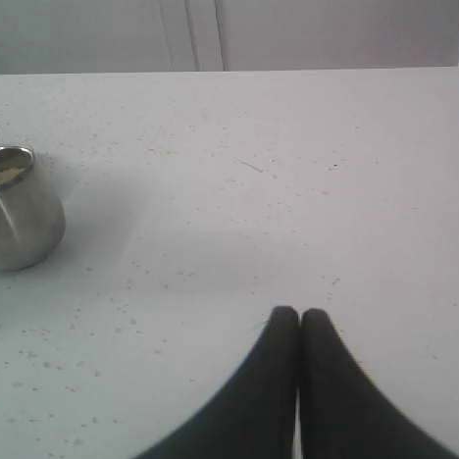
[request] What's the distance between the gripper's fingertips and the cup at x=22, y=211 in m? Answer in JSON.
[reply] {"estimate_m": 0.296}
